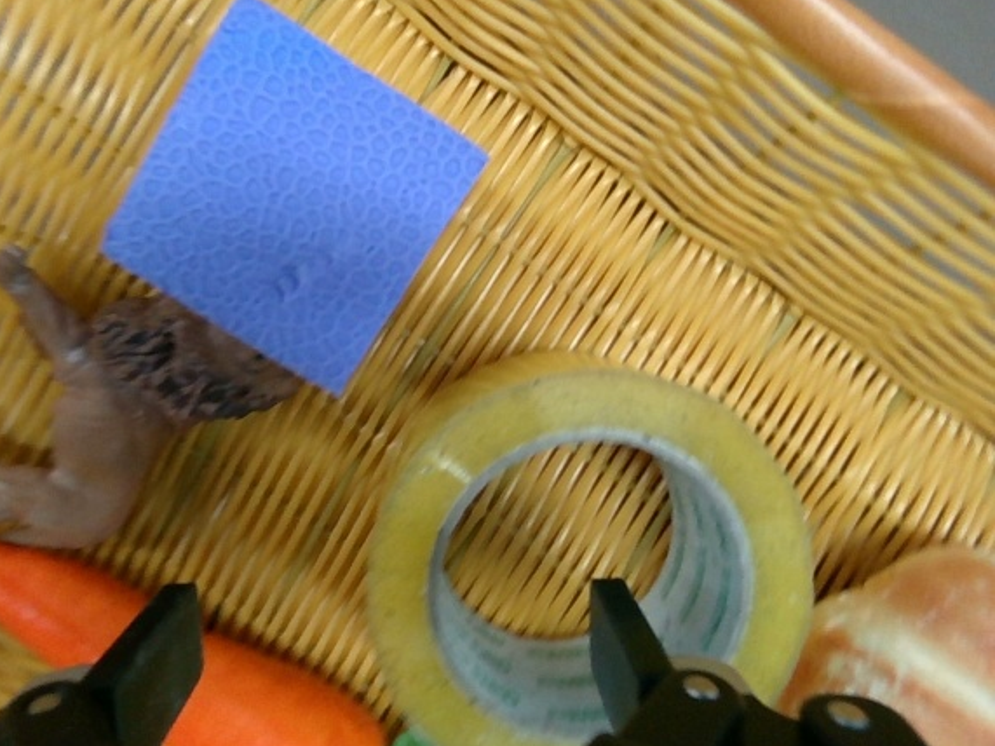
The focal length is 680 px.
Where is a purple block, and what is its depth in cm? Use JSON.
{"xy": [291, 187], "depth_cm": 13.6}
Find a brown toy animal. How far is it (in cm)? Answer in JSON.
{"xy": [89, 431], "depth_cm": 17.5}
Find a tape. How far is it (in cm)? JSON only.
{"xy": [403, 572], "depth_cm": 16.3}
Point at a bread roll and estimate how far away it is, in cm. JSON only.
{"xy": [907, 640], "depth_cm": 18.1}
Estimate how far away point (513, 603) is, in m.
0.214
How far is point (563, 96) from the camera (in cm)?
18.5
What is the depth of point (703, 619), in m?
0.181
